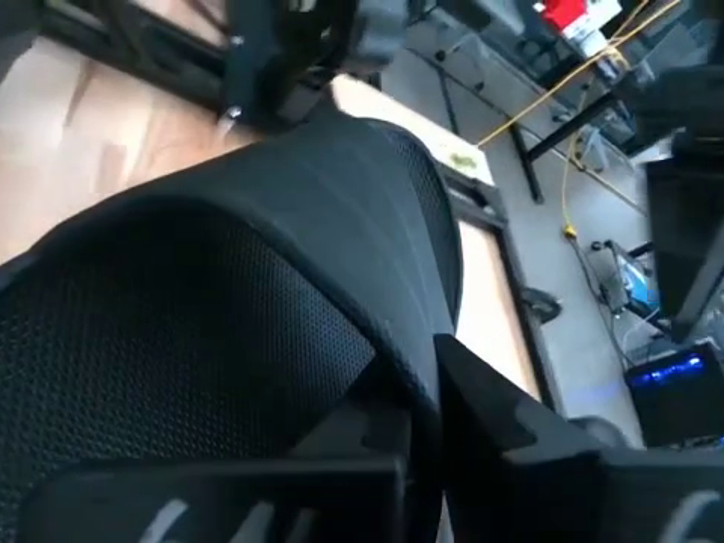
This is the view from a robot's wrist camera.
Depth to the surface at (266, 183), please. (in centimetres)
8.5 cm
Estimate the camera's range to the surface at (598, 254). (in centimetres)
335.6 cm
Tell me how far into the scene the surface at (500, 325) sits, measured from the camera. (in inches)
24.4 in
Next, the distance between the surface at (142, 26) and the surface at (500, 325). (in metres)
0.498 m
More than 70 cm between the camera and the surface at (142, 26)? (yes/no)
No
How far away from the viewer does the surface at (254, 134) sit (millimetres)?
496 mm
